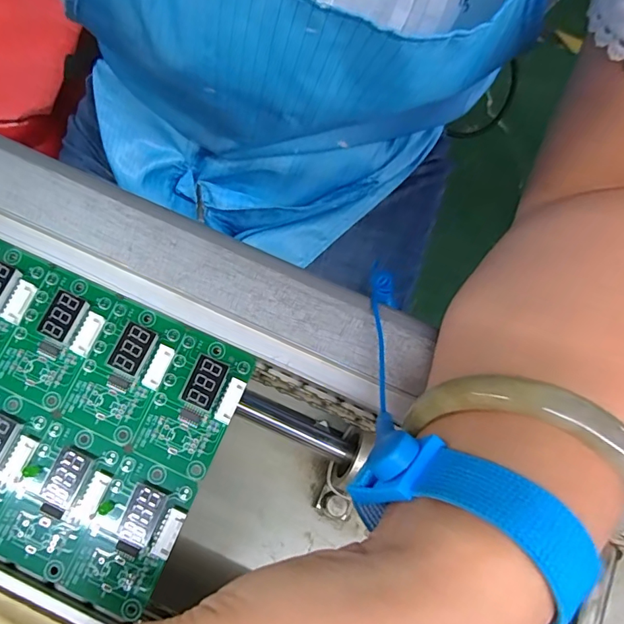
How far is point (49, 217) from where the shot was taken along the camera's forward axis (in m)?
0.200

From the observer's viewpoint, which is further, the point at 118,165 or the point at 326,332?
the point at 118,165

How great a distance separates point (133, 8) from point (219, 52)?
0.164 ft

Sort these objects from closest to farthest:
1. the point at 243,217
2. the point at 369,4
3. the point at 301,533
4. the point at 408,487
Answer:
1. the point at 408,487
2. the point at 369,4
3. the point at 301,533
4. the point at 243,217

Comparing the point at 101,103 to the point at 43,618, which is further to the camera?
the point at 101,103

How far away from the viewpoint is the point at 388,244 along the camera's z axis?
420 millimetres

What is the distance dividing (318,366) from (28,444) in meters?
0.134

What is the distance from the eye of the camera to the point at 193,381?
0.197 metres

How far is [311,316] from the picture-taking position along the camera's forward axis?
0.700ft

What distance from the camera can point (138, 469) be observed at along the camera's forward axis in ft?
0.614

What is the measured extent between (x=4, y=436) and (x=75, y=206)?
0.362ft

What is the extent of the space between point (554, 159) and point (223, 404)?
19.3 centimetres

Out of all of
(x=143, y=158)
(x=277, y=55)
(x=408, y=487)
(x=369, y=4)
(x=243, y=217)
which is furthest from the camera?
(x=243, y=217)

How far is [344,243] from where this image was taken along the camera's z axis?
403 mm

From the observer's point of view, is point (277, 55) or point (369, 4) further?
point (369, 4)

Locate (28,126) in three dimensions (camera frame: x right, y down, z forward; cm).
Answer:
(-36.8, -23.8, 55.4)

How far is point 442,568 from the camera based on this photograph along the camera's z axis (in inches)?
4.35

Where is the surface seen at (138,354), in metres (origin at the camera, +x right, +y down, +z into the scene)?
(-0.079, 0.020, 0.195)

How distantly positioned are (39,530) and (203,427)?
0.272ft

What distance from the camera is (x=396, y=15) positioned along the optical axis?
0.211 m

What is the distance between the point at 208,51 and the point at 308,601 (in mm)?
203

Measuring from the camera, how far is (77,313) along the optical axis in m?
0.195

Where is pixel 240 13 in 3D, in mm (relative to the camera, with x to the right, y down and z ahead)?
(-28, -106, 173)
